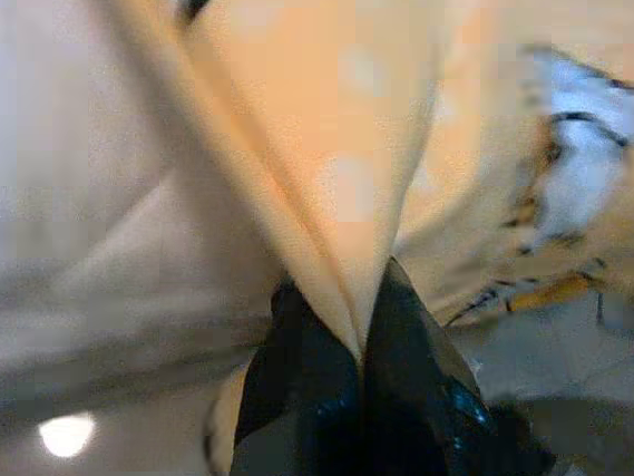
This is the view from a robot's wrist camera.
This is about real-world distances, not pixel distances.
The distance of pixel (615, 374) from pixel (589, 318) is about 119 millimeters.
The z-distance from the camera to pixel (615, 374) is 908 millimeters.
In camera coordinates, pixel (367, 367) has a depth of 63 millimeters.
